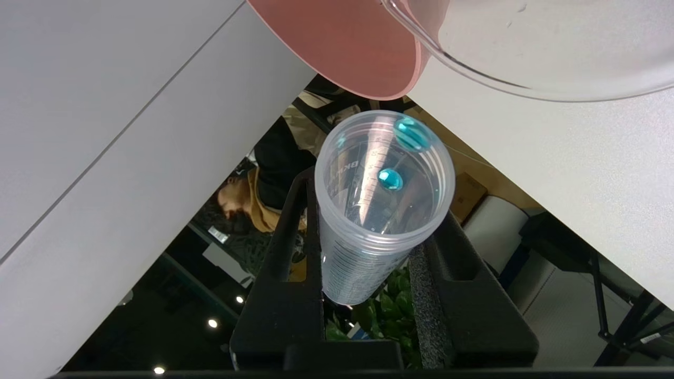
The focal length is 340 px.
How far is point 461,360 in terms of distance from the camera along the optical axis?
2.53 inches

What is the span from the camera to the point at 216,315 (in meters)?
3.721

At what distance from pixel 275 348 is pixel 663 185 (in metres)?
0.280

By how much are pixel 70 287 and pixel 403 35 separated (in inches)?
21.59

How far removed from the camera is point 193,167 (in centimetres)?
55.5

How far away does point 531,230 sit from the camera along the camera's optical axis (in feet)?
7.422

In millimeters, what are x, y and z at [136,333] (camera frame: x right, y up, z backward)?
(-2052, -1527, -3498)

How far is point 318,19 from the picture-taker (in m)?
0.244

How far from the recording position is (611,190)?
26.1 cm

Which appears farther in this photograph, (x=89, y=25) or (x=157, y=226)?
(x=157, y=226)

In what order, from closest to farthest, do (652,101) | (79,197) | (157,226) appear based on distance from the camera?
(652,101), (79,197), (157,226)

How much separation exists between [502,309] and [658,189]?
24.3 cm

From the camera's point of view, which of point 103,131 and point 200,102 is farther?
point 200,102

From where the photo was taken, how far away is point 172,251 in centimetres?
387.0

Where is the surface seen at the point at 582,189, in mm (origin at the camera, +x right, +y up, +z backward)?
(212, -2, -287)

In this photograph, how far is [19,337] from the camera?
45.4 cm

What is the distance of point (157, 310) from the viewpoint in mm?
3594

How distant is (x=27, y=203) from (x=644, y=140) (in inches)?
19.15

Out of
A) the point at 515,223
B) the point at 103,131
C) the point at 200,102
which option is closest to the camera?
the point at 103,131

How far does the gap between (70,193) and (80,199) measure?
21 mm

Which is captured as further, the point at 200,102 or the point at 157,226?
the point at 157,226

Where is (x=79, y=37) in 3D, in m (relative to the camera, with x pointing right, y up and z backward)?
(-0.185, 0.109, -0.245)

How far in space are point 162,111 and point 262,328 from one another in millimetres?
381
